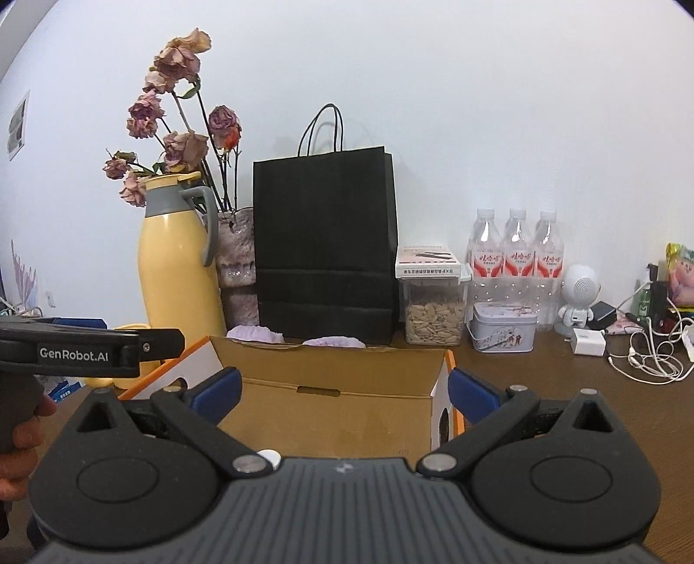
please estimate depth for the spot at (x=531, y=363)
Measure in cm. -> 43.4 cm
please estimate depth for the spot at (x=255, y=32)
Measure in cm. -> 55.4 cm
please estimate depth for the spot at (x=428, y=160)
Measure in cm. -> 55.7 cm
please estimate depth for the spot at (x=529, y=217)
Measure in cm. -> 53.0 cm
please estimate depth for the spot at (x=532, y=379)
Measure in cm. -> 39.1 cm
